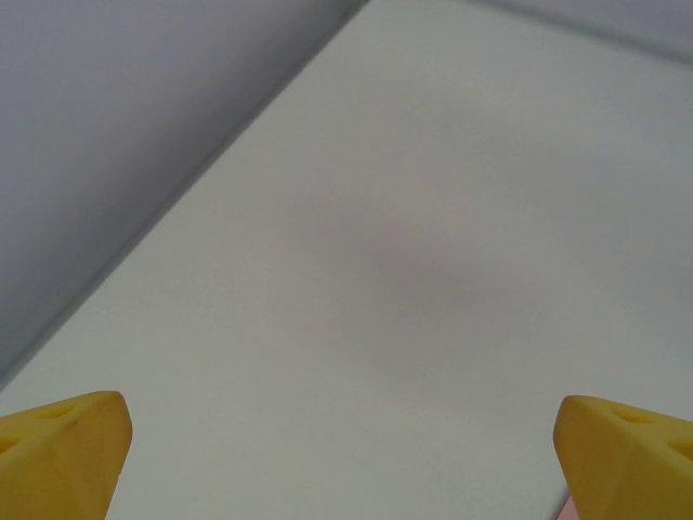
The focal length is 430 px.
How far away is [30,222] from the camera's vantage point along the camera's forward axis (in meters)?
0.296

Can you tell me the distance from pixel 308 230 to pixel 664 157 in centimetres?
28.3

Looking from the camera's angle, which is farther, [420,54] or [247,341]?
[420,54]

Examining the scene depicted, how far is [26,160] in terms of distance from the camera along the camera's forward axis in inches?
10.75

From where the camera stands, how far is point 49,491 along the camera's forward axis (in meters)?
0.069

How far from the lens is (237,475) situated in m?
0.243

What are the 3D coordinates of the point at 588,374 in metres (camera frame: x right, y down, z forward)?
(0.152, 0.071, 0.260)

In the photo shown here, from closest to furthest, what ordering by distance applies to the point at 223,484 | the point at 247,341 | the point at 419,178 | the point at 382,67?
the point at 223,484 → the point at 247,341 → the point at 419,178 → the point at 382,67

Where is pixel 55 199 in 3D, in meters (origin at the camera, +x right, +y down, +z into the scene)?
(-0.207, -0.043, 0.303)

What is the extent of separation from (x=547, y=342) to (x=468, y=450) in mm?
85

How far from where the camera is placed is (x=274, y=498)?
0.783ft

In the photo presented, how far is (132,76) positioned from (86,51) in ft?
0.125

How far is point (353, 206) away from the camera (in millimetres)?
318

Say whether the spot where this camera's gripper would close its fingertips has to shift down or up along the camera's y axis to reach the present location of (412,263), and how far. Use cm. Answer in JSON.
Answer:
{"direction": "up", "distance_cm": 3.2}

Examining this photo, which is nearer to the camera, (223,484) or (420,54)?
(223,484)

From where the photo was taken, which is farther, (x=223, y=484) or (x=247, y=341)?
(x=247, y=341)

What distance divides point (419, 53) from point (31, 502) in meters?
0.410

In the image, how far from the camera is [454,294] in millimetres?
287

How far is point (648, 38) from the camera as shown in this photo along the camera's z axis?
0.385 meters

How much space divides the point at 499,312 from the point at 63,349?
289mm

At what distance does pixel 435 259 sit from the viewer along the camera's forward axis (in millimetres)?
298

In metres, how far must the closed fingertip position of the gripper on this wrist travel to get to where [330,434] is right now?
0.174

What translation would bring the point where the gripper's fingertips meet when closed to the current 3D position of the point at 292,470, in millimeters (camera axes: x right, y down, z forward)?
(-31, 87, 151)

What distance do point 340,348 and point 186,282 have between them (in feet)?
0.387

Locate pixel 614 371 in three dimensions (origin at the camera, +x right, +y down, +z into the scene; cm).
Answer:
(16.8, 6.9, 26.1)

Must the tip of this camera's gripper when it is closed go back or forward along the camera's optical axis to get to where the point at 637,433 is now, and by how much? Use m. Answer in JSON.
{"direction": "back", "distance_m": 0.020}

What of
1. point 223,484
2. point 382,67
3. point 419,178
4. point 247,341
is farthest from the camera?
point 382,67
